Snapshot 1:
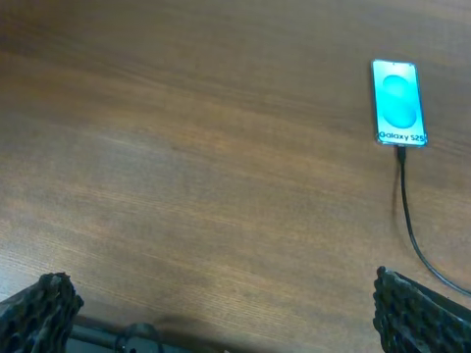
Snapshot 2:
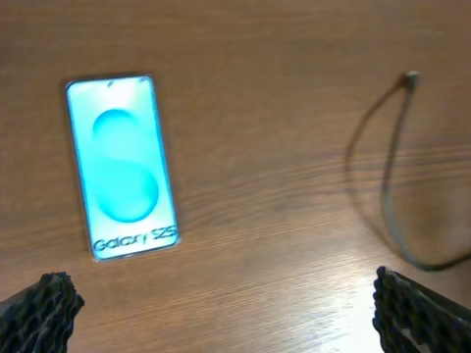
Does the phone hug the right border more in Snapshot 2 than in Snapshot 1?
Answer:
no
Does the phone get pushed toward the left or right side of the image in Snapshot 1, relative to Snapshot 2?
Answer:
right
